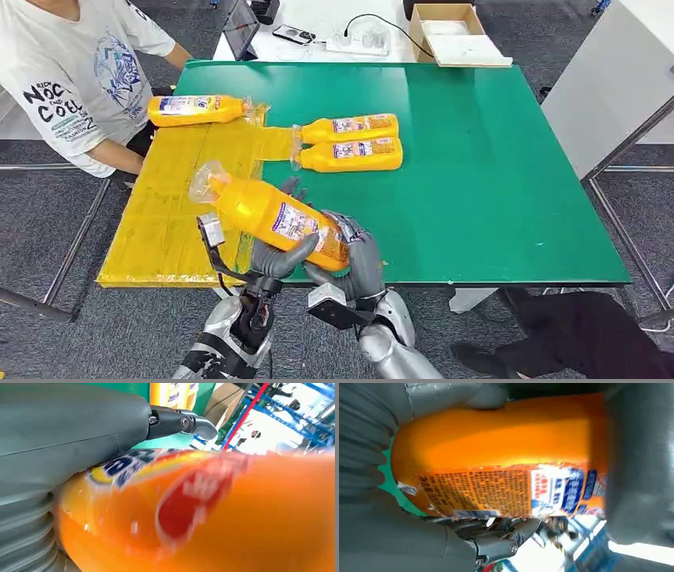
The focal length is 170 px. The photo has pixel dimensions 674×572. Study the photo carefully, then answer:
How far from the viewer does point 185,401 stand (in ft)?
1.516
